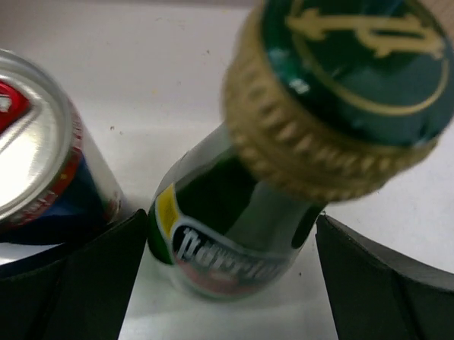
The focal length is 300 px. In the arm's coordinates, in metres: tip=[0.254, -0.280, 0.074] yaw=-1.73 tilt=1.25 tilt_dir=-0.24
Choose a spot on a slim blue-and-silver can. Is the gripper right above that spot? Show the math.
Slim blue-and-silver can: pixel (46, 176)
Going straight down, the gripper lands at: (211, 240)
Gap right in the image ≈ -0.060 m
Gap up in the image ≈ -0.009 m, after correcting for the viewing angle (in raw pixels, the point is above the landing spot)
Image right, in the arm's axes = (cos(yaw), sin(yaw)) = (cos(-1.73), sin(-1.73)) = (-0.159, -0.987)
Image up, in the arm's axes = (-sin(yaw), cos(yaw)) = (0.987, -0.159)
Move = gap right · image right + gap up · image up = -0.060 · (-0.159, -0.987) + (-0.009) · (0.987, -0.159) = (0.001, 0.061) m
Target = tip + move = (0.254, -0.280) + (0.001, 0.061) = (0.255, -0.219) m
Distance to move = √(0.001² + 0.061²) = 0.061 m
Lined up (within 0.02 m)? 0.061 ≥ 0.02, so no
